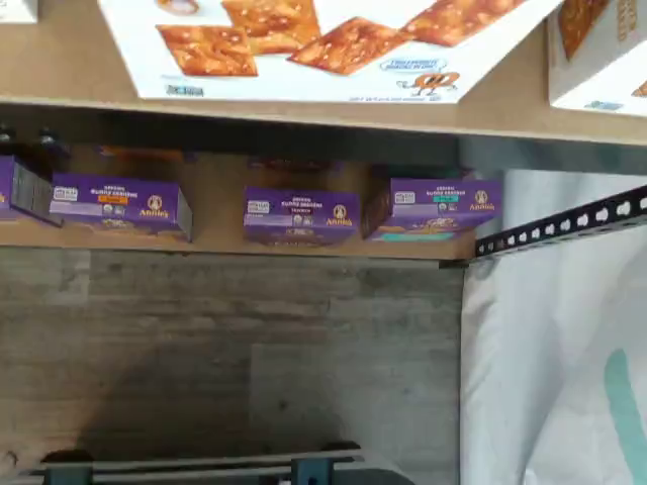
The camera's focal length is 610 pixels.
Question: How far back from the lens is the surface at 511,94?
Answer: 0.288 meters.

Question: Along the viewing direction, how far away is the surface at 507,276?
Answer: 0.956 meters.

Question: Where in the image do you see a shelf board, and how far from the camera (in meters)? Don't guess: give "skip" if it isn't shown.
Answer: 303,112, 0.276 meters

